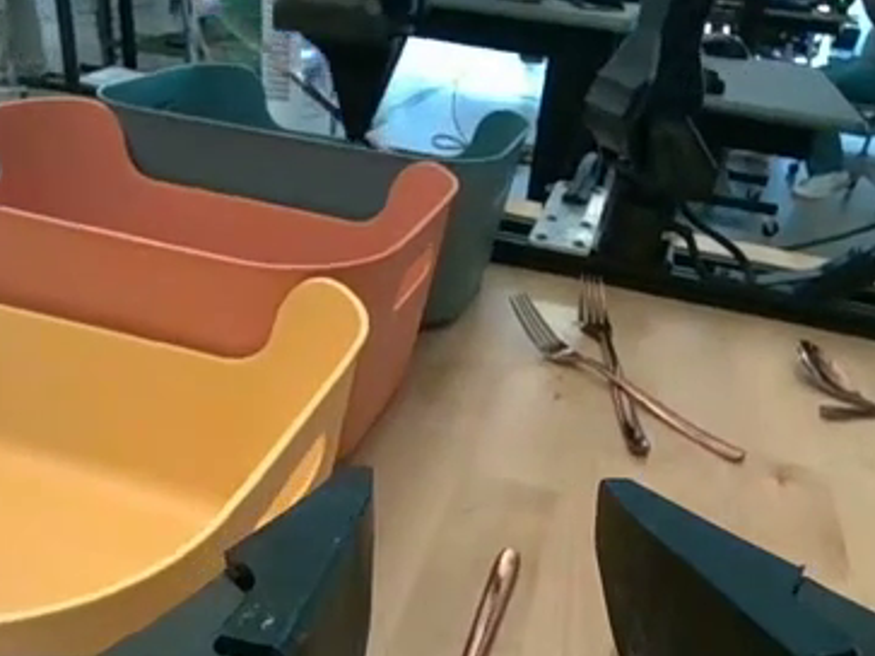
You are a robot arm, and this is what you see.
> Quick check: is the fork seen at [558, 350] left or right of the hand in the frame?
Right
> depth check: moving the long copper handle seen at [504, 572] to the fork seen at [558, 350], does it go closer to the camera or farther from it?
Farther
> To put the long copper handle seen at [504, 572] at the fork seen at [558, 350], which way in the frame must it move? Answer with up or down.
Up
